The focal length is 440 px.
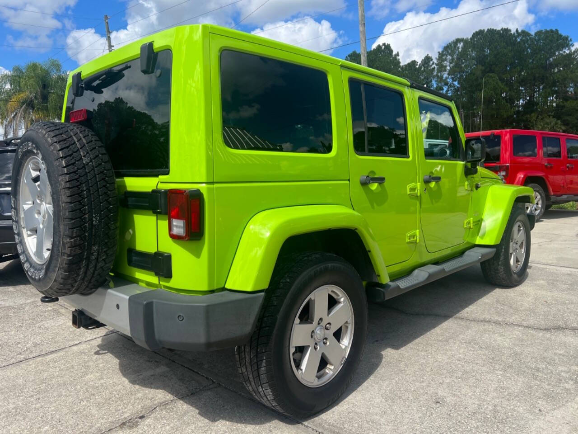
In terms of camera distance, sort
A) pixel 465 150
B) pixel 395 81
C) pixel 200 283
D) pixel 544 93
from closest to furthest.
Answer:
pixel 200 283 < pixel 395 81 < pixel 465 150 < pixel 544 93

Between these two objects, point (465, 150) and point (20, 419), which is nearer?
point (20, 419)

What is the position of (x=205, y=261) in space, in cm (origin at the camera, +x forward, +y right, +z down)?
(212, -40, 21)

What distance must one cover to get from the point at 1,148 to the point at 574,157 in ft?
40.2

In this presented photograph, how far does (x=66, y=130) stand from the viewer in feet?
7.67

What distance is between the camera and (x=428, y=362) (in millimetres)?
3195

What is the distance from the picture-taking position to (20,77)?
2439cm

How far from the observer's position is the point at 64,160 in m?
2.21

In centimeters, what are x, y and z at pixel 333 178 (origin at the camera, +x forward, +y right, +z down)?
(275, 27, -24)

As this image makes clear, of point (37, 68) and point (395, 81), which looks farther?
point (37, 68)

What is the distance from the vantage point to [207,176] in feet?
6.85

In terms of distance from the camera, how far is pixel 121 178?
256 cm

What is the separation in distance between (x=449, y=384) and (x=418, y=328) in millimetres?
995

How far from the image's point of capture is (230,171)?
86.0 inches

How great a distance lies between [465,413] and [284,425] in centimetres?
103

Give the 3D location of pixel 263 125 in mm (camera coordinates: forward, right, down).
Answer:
(2396, -137, -493)

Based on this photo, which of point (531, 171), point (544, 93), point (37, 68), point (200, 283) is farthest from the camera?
point (544, 93)

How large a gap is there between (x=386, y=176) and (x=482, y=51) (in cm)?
5092

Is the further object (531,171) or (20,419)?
(531,171)

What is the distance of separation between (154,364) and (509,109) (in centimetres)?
4297

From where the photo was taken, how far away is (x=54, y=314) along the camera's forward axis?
4383 millimetres

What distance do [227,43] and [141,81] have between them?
559 millimetres

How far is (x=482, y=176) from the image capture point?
188 inches
